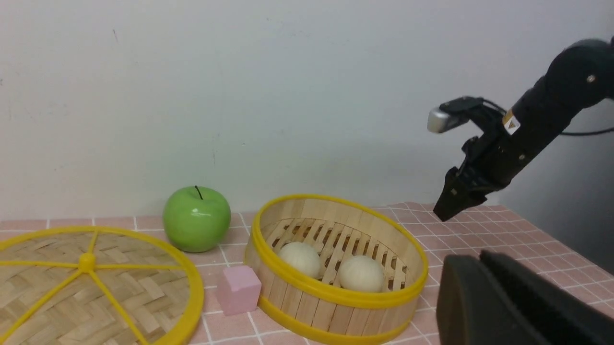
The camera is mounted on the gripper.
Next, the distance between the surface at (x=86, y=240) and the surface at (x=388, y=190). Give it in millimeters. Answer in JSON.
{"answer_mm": 502}
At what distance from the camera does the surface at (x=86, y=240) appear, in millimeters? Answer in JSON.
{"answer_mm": 456}
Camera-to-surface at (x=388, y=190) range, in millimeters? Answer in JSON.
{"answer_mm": 784}
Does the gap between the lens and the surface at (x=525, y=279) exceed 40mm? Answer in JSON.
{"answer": true}
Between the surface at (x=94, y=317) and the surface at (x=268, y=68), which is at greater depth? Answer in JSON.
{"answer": "surface at (x=268, y=68)"}
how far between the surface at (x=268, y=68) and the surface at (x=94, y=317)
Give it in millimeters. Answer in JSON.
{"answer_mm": 351}
